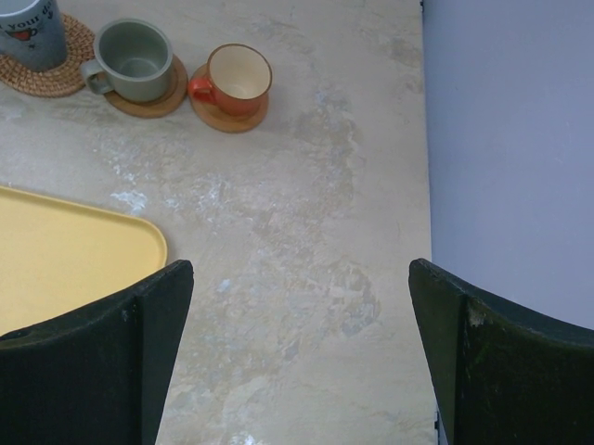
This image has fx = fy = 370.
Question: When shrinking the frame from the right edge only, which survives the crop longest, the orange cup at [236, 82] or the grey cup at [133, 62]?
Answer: The grey cup.

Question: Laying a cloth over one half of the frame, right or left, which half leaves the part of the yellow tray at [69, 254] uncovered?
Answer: Right.

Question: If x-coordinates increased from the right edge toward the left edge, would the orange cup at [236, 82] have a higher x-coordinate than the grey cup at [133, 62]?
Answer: No.

